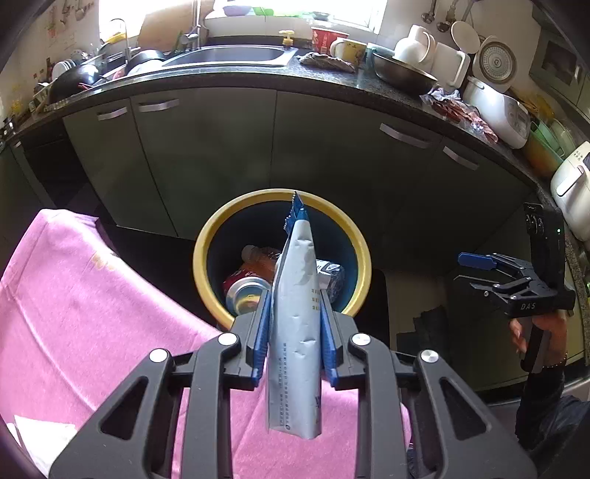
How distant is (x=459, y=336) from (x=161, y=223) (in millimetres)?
1455

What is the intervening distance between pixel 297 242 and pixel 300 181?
512 millimetres

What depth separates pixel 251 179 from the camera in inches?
24.38

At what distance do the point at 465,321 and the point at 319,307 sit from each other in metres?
1.092

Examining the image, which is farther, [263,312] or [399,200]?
[399,200]

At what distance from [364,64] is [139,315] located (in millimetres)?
796

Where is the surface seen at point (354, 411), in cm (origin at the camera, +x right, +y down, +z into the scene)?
(5.4, 14.9, 15.2)

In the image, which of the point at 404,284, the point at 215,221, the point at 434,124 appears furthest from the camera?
the point at 404,284

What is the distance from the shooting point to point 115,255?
209mm

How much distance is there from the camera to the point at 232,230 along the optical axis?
33.4cm

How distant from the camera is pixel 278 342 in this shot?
88 millimetres

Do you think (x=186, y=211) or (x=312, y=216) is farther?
(x=186, y=211)

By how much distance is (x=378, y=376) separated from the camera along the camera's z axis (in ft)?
0.184

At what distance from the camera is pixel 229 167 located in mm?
585

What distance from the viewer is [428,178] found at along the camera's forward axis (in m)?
0.530

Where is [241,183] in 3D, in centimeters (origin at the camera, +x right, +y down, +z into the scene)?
(-14.9, -17.0, 63.5)

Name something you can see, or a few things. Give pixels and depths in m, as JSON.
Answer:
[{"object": "bin", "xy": [363, 254], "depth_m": 0.299}, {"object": "packet", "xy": [295, 331], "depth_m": 0.087}]

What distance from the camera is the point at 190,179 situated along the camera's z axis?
2.085 ft
